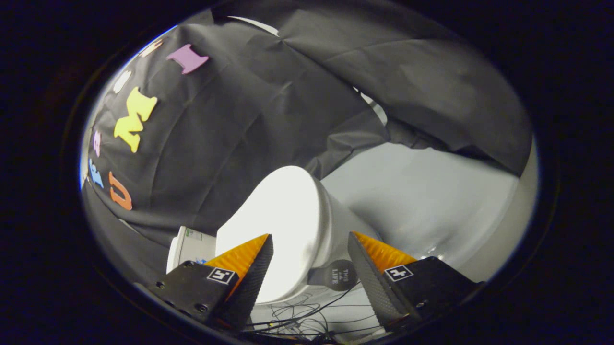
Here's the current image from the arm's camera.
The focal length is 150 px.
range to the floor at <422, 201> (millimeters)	474
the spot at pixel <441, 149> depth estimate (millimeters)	499
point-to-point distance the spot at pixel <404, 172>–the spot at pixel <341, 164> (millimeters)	474
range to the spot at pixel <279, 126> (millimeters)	902
